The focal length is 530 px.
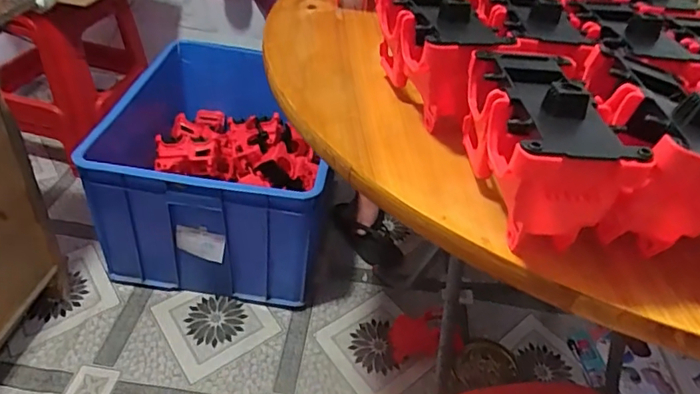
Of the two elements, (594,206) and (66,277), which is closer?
(594,206)

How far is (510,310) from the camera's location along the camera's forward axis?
1.286 metres

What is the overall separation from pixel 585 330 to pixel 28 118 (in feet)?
5.083

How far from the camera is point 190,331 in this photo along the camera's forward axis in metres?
1.133

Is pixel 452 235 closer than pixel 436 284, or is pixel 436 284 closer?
pixel 452 235

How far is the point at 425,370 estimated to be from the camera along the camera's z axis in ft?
3.660

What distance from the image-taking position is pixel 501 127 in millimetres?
362

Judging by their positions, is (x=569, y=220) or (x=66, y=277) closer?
(x=569, y=220)

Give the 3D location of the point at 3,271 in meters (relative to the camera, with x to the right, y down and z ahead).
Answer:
(-0.627, 0.134, 0.956)

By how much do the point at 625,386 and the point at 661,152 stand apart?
1009 mm

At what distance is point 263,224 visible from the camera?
105.8 cm

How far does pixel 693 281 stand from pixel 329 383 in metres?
0.821

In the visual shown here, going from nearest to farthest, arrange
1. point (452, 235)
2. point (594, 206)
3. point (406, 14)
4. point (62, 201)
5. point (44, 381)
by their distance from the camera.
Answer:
point (594, 206), point (452, 235), point (406, 14), point (44, 381), point (62, 201)

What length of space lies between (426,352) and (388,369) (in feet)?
0.292

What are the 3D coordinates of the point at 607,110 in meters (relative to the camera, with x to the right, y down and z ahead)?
(0.175, -0.059, 0.358)

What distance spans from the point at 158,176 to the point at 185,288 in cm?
30.5

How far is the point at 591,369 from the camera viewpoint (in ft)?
3.784

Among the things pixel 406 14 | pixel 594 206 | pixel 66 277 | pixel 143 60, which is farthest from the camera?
pixel 143 60

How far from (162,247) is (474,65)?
2.972ft

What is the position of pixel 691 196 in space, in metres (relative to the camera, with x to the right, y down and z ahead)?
(0.207, -0.001, 0.319)

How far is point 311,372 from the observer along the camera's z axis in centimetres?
108.7

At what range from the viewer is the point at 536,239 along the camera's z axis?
36.3 cm

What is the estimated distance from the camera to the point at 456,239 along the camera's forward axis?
1.236 ft
